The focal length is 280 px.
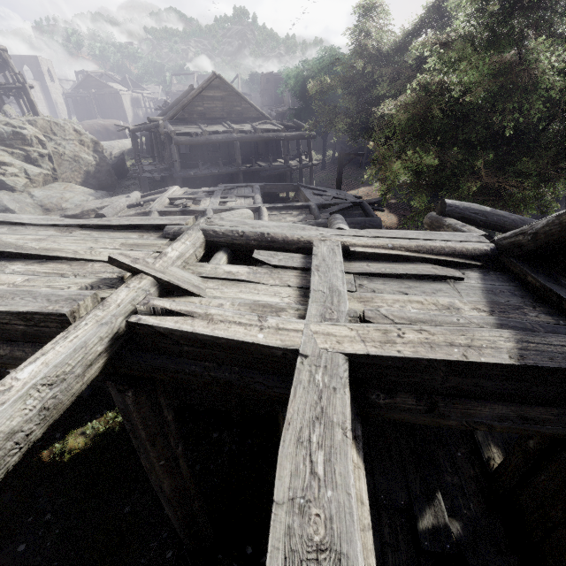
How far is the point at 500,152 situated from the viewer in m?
10.7

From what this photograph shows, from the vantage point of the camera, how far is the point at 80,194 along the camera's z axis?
18578mm

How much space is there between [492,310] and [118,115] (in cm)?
7135

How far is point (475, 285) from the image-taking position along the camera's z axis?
11.1ft

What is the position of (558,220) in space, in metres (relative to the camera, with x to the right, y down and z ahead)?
(2.75, -0.62, 2.83)

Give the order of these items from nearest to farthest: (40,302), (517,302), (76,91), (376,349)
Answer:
(376,349), (40,302), (517,302), (76,91)

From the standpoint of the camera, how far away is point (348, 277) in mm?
3502

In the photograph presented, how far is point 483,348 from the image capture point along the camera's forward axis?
2.18 metres

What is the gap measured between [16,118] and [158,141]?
971 centimetres

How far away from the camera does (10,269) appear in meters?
3.62

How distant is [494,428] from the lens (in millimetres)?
2297

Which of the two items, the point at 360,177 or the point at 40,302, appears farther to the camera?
the point at 360,177

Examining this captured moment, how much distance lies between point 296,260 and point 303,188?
12211 millimetres

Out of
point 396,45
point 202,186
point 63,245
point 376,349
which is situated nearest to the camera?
point 376,349

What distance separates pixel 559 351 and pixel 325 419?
1.89 meters

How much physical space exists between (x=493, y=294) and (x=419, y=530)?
303cm

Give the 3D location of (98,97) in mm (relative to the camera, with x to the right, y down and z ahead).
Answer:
(-35429, -35599, 54375)

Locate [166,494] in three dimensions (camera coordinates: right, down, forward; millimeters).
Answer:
(-1682, 3064, 4094)

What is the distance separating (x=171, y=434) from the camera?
3.69 metres

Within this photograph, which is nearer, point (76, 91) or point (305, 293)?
point (305, 293)

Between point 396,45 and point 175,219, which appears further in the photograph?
point 396,45

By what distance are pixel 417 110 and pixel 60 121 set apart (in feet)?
83.3

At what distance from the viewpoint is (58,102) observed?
64.1 metres
